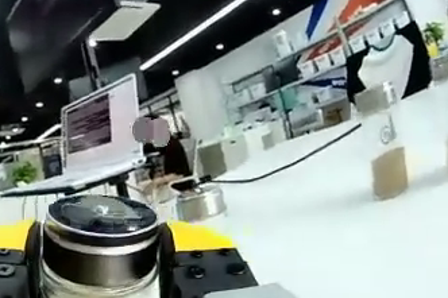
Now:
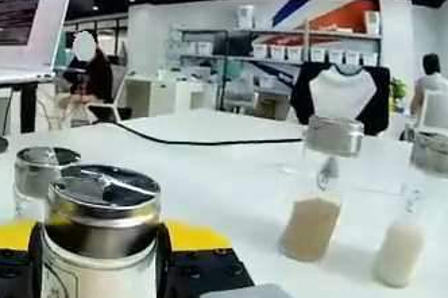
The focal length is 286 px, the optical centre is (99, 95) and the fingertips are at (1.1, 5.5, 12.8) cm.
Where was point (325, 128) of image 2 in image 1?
[367, 96]
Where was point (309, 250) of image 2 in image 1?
[396, 188]
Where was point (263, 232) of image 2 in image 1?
[359, 197]
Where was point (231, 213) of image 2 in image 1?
[325, 200]
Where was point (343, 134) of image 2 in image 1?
[379, 93]
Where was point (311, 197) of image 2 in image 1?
[380, 153]
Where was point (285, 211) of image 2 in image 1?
[370, 178]
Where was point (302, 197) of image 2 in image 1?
[374, 157]
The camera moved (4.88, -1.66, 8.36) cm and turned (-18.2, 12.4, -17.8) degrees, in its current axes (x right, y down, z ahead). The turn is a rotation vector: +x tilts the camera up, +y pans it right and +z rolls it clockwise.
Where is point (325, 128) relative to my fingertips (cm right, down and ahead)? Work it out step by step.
In image 1: (367, 96)
Lens distortion: too large to triangulate
Depth by eye ≈ 16.7 cm
Right of the camera ≈ 17.4 cm
Down from the camera ≈ 2.6 cm
From the fingertips = (right, down, depth) − fingertips = (17.4, 2.6, 16.7) − (1.1, 5.5, 12.8) = (16.3, -2.9, 3.9) cm
Between the fingers? no
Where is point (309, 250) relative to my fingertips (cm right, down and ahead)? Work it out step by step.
In image 1: (396, 188)
Lens distortion: too large to triangulate
Depth by eye ≈ 16.2 cm
Right of the camera ≈ 17.5 cm
Down from the camera ≈ 12.9 cm
From the fingertips = (right, down, depth) − fingertips = (17.5, 12.9, 16.2) − (1.1, 5.5, 12.8) = (16.4, 7.4, 3.4) cm
Between the fingers? no
